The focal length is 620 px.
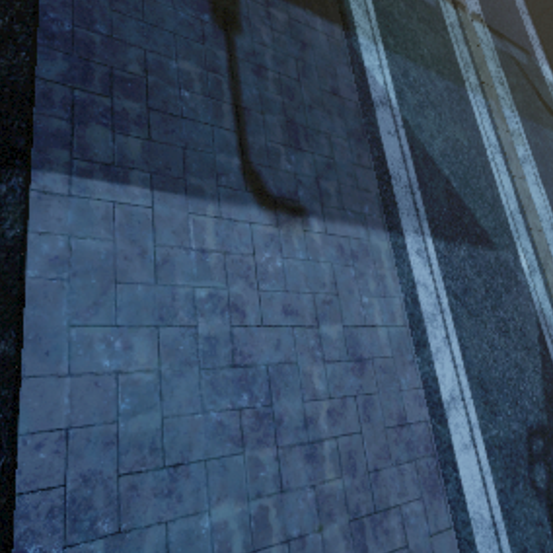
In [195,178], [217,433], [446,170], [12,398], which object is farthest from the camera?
[446,170]

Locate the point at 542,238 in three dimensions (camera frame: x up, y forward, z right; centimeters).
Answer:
(77, 1261, 565)

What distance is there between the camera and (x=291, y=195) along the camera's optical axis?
829 centimetres

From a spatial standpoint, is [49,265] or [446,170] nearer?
[49,265]

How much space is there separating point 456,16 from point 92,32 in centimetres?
1007

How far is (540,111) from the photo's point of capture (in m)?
15.3

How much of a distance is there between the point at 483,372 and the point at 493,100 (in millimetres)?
6998

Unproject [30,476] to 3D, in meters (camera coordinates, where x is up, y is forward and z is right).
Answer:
(-1.42, 5.59, -1.77)

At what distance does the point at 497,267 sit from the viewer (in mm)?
11043

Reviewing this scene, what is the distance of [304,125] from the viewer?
8.93 meters

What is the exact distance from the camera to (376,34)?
11154 millimetres

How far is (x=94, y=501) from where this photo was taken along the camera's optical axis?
581 cm

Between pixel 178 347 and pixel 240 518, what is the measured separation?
167 centimetres

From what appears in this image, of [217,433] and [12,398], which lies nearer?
[12,398]

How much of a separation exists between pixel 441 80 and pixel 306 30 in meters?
3.82

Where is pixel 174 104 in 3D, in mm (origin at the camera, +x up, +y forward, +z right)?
(2088, 7558, -1192)

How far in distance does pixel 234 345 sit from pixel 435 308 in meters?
3.70

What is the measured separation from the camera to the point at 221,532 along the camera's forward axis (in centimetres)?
637

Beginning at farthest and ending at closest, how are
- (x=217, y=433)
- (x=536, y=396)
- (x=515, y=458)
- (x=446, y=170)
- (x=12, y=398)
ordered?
1. (x=446, y=170)
2. (x=536, y=396)
3. (x=515, y=458)
4. (x=217, y=433)
5. (x=12, y=398)

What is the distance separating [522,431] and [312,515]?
4.43 meters

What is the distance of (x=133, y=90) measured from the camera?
7.25 meters

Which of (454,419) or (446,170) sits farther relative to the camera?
(446,170)

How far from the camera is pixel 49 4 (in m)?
6.92
